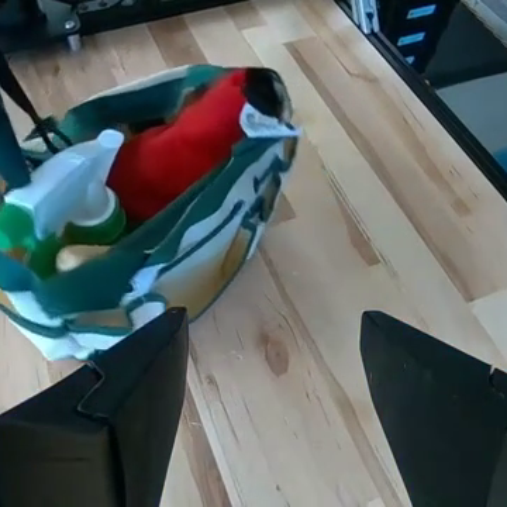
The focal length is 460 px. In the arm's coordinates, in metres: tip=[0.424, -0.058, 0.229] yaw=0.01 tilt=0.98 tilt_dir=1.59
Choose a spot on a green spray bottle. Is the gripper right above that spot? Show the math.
Green spray bottle: at (72, 199)
Spot straight below the gripper: (257, 492)
Offset right in the image ≈ -0.083 m
Offset up in the image ≈ 0.091 m
Image right, in the arm's axes = (cos(yaw), sin(yaw)) = (cos(0.01), sin(0.01)) = (1.000, 0.010)
Image up, in the arm's axes = (-sin(yaw), cos(yaw)) = (-0.010, 1.000)
Move = offset right * image right + offset up * image up = -0.083 * (1.000, 0.010) + 0.091 * (-0.010, 1.000) = (-0.084, 0.090) m
Goal = tip + move = (0.424, -0.058) + (-0.084, 0.090) = (0.340, 0.032) m
Length of the move = sqrt((-0.084)^2 + 0.090^2) = 0.123 m
Lined up (within 0.02 m)? 0.123 >= 0.02, so no
